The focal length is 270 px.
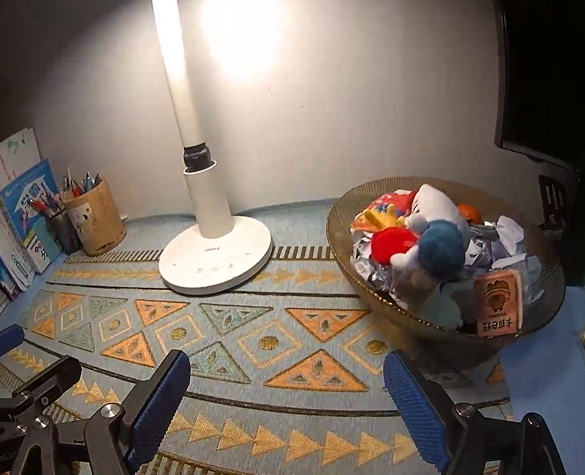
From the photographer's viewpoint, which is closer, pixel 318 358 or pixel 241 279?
pixel 318 358

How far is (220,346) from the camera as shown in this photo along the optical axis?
9.54 inches

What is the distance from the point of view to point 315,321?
0.259 metres

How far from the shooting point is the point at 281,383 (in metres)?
0.206

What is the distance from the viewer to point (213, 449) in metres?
0.156

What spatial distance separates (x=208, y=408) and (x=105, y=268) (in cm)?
32.2

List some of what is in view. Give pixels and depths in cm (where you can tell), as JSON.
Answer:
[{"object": "small orange box", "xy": [498, 304], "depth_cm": 18.4}, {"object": "dark monitor", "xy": [549, 75]}, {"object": "brown ribbed bowl", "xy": [429, 319]}]

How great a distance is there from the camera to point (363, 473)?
134mm

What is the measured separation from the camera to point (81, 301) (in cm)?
31.6

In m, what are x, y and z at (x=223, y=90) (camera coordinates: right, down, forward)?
(-0.092, -0.208, 0.335)

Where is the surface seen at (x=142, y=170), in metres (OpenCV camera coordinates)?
(-0.257, -0.126, 0.418)

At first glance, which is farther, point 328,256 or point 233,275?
point 328,256

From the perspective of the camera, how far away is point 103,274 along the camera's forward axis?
1.193ft

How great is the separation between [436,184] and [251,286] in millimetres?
289

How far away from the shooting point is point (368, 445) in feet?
0.499

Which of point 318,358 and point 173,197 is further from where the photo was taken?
point 173,197

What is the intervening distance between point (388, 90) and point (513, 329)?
1.009 feet

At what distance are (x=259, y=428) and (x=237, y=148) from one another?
35.2 centimetres
